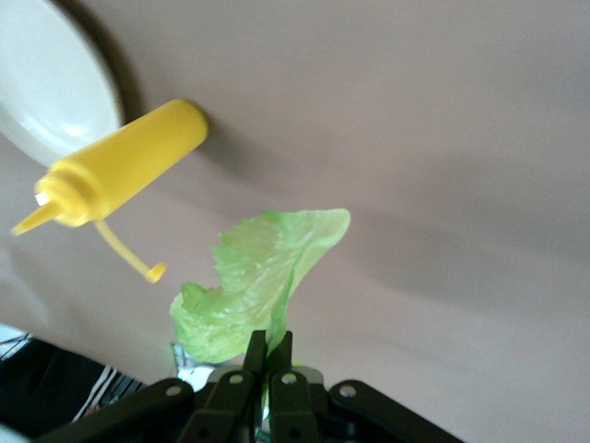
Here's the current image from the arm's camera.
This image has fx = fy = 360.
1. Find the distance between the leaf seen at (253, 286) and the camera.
It's 0.17 metres away.
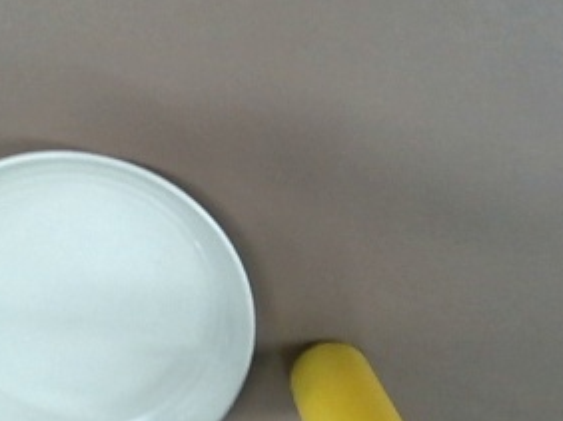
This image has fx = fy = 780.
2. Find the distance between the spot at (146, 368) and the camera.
It's 0.43 metres away.
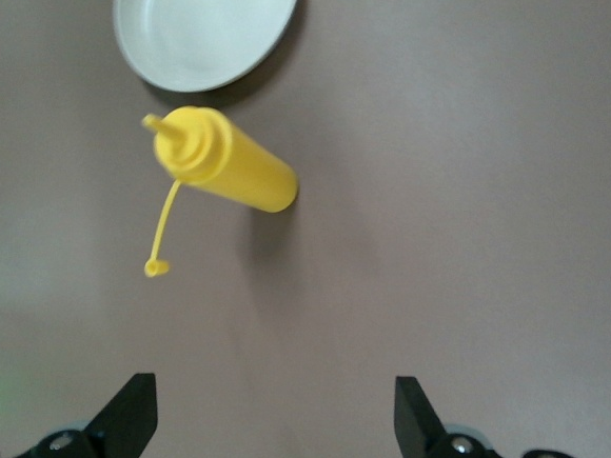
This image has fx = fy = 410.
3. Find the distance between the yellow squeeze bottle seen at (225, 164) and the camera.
It's 0.25 metres away.
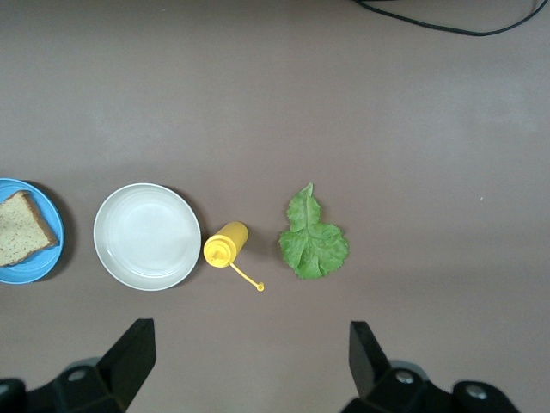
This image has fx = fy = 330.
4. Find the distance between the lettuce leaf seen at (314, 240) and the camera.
It's 0.59 metres away.
